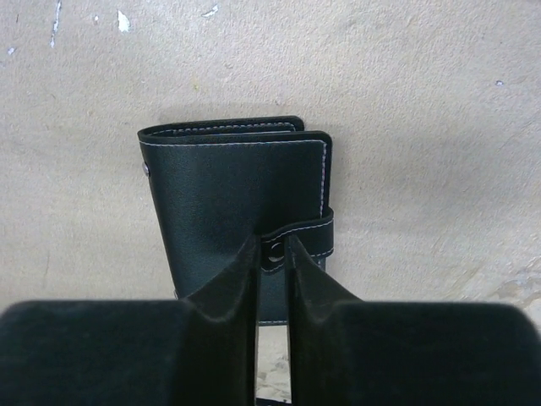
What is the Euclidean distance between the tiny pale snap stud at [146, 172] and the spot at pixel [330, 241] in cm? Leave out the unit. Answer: 8.8
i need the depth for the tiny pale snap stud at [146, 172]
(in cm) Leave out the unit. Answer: 14.4
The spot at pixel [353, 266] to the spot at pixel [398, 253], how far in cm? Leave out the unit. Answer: 2.4
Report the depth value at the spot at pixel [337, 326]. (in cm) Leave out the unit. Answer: 4.1
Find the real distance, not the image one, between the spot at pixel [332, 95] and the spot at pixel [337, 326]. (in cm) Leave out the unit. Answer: 11.7
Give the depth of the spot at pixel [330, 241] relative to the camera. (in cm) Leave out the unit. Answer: 15.5
